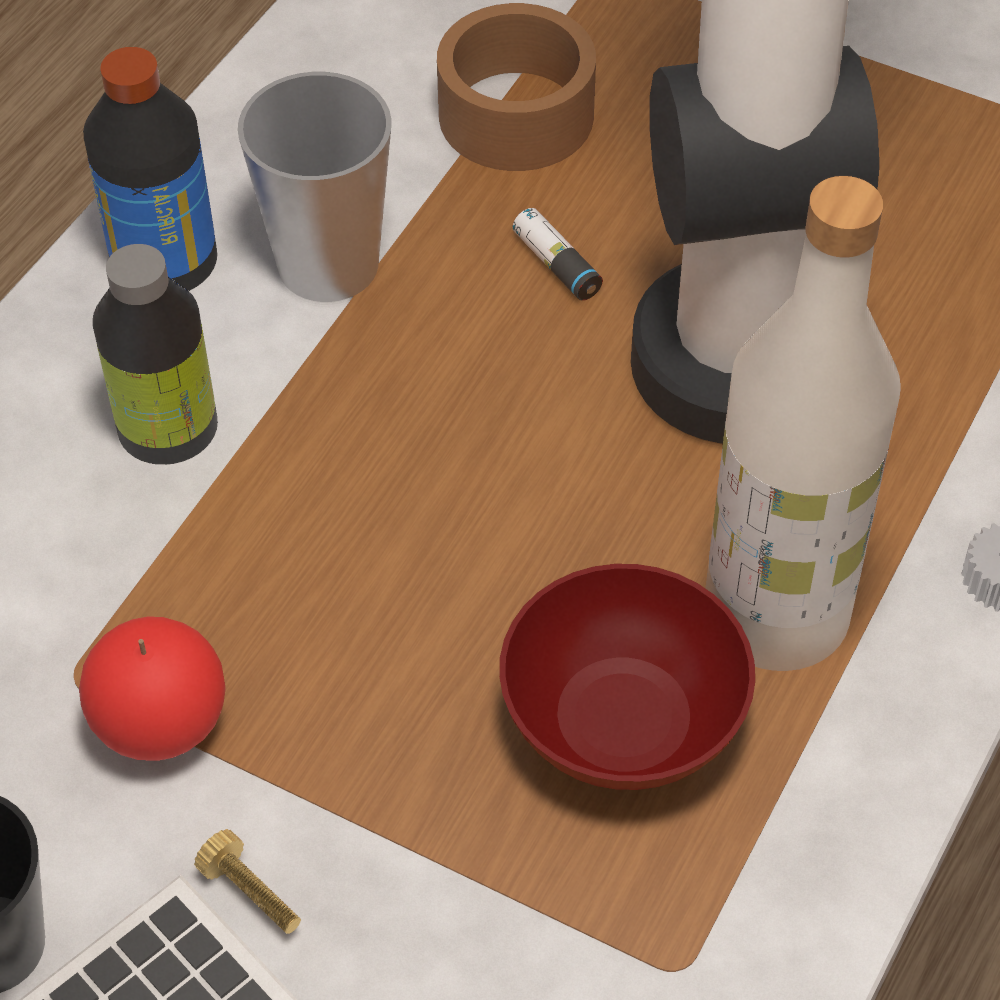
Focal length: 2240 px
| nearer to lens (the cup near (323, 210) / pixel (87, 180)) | The cup near (323, 210). |
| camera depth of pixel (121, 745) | 1.1 m. |
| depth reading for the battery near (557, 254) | 1.3 m. |
